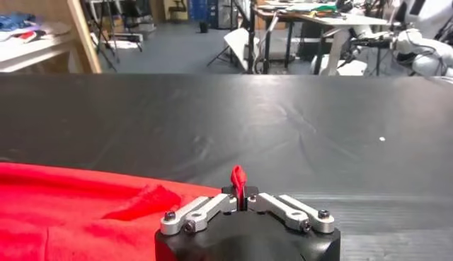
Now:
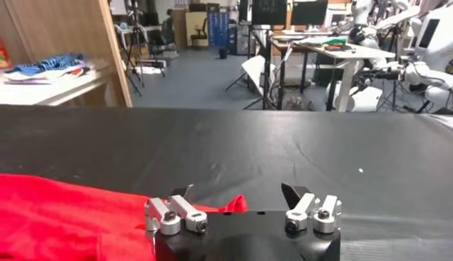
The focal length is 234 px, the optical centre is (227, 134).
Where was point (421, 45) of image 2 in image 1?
[412, 12]
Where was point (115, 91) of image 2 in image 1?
[81, 61]
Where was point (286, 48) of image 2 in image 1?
[271, 17]
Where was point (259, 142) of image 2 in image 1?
[252, 110]
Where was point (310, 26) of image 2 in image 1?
out of view
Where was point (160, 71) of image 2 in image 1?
[136, 45]
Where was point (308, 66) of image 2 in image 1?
[292, 39]
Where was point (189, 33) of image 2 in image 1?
[167, 5]
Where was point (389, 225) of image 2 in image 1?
[432, 206]
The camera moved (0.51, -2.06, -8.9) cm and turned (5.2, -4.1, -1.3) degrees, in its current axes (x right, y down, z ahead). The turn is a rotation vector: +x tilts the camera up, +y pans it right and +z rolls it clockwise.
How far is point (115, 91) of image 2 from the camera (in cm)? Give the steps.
In image 1: (81, 61)
Lens distortion: small
Without the rotation = (81, 61) rotated by (-5.2, 4.1, 1.3) degrees = (108, 83)
Disparity in y = 83 - 91 = -8 px, too small to triangulate
Estimated depth ≈ 124.8 cm
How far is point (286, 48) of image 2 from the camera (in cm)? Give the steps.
In image 1: (271, 17)
Lens distortion: small
Without the rotation = (271, 17) rotated by (-5.2, 4.1, 1.3) degrees = (289, 42)
Disparity in y = 42 - 48 = -6 px, too small to triangulate
Estimated depth ≈ 201.8 cm
